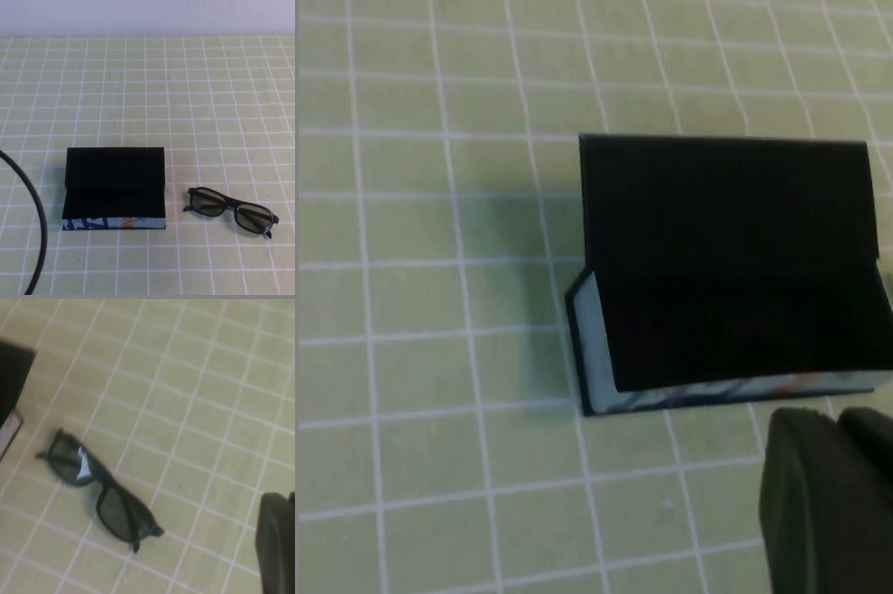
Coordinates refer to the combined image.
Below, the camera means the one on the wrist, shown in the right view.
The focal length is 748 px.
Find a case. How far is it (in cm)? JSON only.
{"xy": [732, 272], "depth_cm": 37.3}
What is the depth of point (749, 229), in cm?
38.2
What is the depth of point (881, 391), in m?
0.416
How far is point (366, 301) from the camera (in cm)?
35.9
